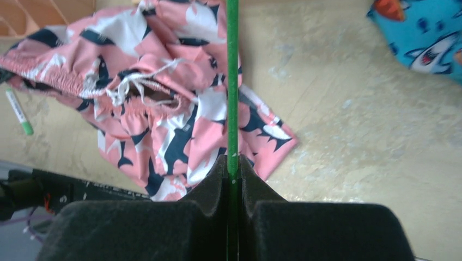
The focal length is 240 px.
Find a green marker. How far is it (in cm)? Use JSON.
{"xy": [19, 114], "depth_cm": 54.4}
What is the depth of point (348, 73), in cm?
34.4
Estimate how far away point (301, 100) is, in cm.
36.5
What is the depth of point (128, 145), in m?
0.455
